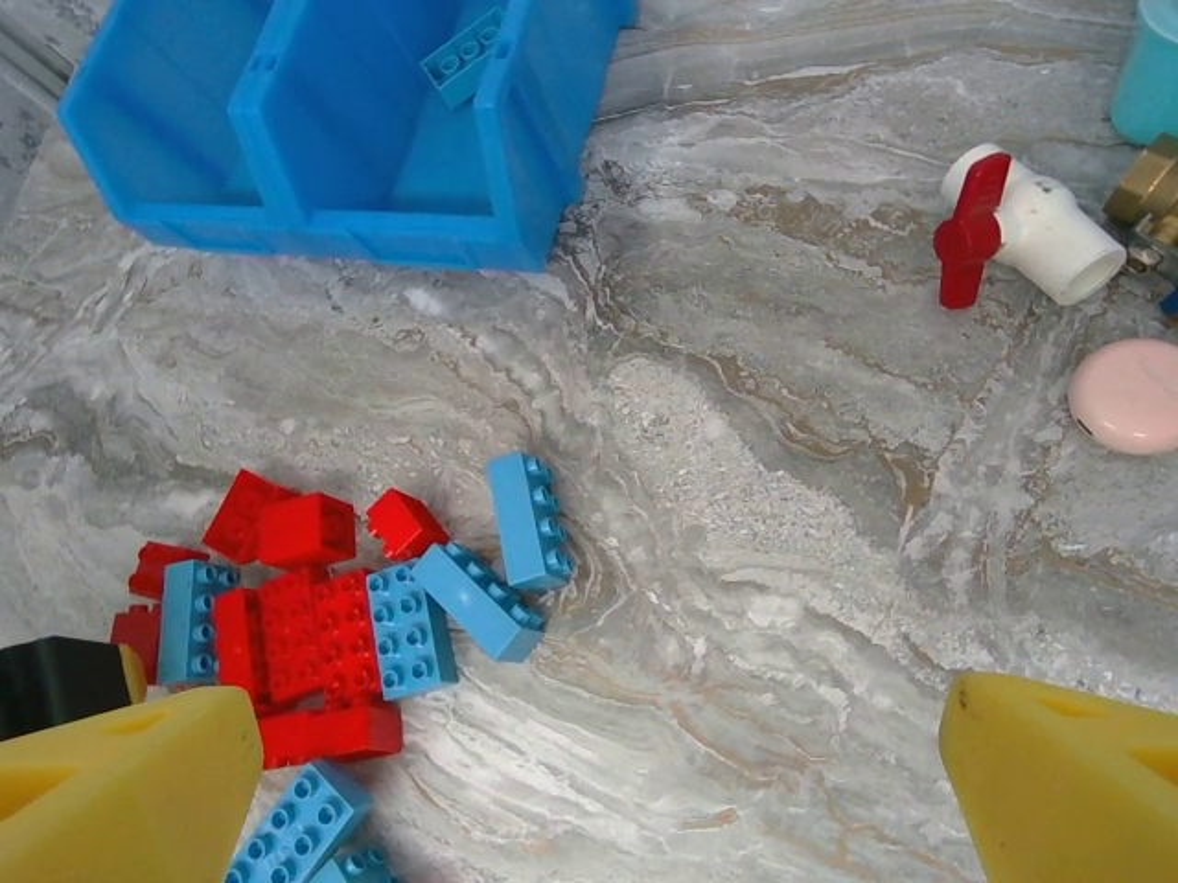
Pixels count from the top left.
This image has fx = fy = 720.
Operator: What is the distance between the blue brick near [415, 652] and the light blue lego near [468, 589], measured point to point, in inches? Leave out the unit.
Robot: 1.8
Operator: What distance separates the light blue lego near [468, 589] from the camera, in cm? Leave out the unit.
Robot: 33.7
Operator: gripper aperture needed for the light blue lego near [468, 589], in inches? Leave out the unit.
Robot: 1.0
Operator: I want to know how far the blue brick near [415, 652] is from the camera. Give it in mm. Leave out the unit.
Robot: 348
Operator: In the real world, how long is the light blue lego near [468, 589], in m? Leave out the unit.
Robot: 0.069
